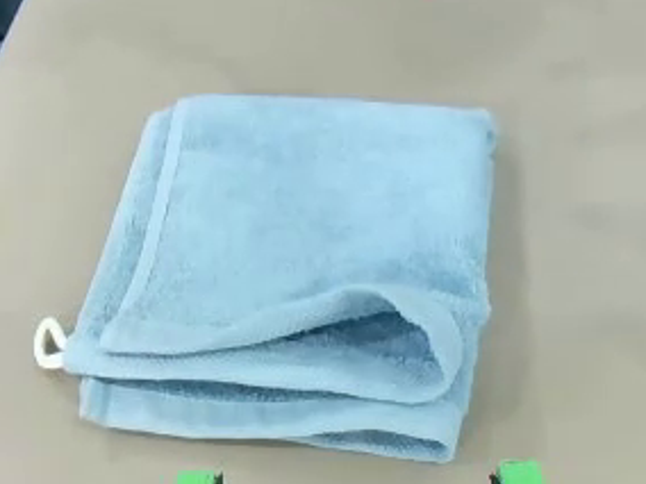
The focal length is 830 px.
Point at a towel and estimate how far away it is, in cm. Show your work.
Pixel: (285, 291)
Opposite edges: (104, 251), (485, 288)
Apparent size = √((485 − 104)² + (288 − 251)²) = 383 px
Physical size ≈ 18.4 cm
Distance from the camera = focal length × physical size ÷ apparent size = 830 × 18.4 ÷ 383 = 39.9 cm
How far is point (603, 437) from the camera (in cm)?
34.3
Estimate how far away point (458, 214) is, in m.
0.40
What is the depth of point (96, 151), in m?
0.43
